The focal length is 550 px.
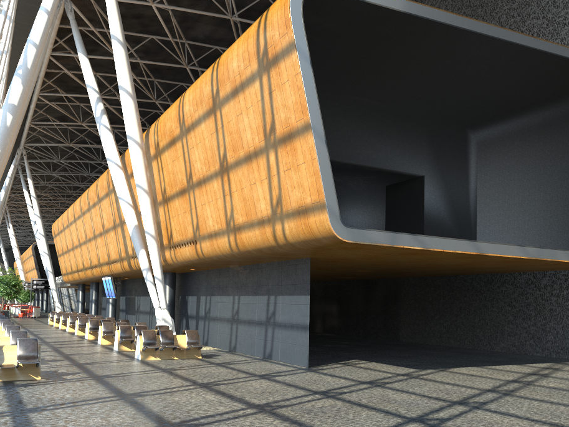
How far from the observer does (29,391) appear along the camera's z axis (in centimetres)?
992

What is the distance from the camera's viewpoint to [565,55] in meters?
15.7

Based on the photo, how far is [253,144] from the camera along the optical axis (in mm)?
13430

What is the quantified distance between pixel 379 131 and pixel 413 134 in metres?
1.56

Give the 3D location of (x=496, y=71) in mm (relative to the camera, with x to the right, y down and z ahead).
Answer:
(6104, -4052, 16544)

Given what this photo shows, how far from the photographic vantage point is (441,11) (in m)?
13.5

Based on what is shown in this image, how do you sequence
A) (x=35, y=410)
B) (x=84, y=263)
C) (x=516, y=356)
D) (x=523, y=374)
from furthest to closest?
(x=84, y=263)
(x=516, y=356)
(x=523, y=374)
(x=35, y=410)

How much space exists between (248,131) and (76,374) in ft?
23.0

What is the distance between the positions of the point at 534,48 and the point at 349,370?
9.73 m

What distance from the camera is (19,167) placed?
173ft

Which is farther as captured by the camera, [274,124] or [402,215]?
[402,215]

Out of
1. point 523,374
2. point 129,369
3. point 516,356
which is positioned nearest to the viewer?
point 129,369

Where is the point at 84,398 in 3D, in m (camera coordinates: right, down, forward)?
(-3.52, 3.23, 9.29)

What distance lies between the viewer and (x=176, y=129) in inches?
694

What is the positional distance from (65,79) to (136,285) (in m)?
16.9

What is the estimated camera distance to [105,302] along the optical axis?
128 ft

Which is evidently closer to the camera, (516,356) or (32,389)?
(32,389)

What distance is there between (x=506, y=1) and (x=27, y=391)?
75.8 feet

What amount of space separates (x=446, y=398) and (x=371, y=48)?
29.4ft

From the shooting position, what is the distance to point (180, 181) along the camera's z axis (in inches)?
712

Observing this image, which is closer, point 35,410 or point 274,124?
point 35,410

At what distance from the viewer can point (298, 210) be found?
39.8 ft

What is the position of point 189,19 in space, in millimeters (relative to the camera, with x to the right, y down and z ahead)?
(-5393, -10846, 32470)
